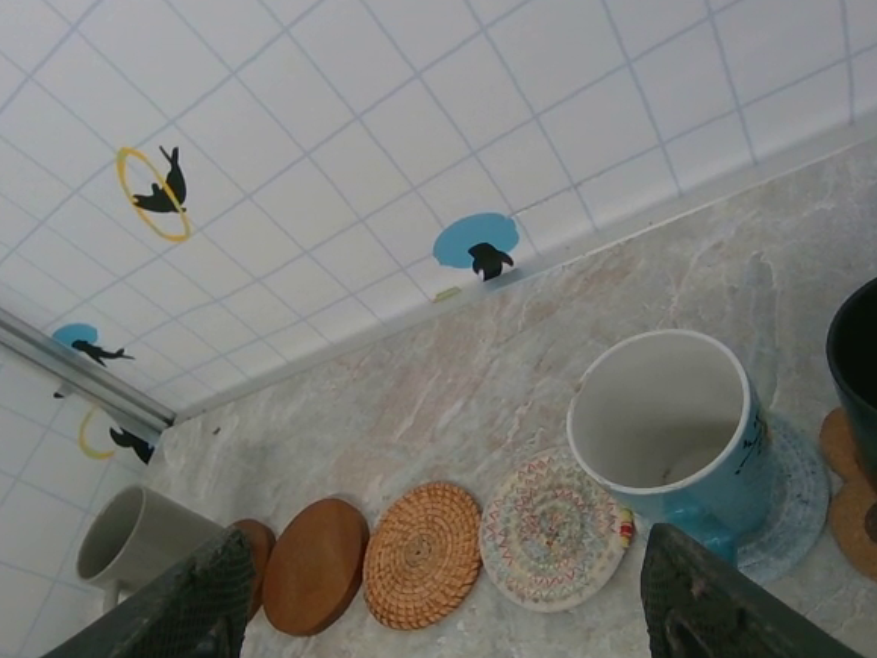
**Question:** In image terms, is the blue-grey coaster located at (795, 501) left of the end effector? True or false?
**Answer:** false

**Question:** Distance the end effector must still advance to draw even with the blue-grey coaster located at (795, 501)?
**Answer:** 0.167 m

**Question:** Is the gripper to the left of the dark cup located at (876, 372) in the image? True or false?
**Answer:** true

**Question:** Does reaching the blue cup located at (671, 434) mean moving the hand left or right?
**Answer:** right

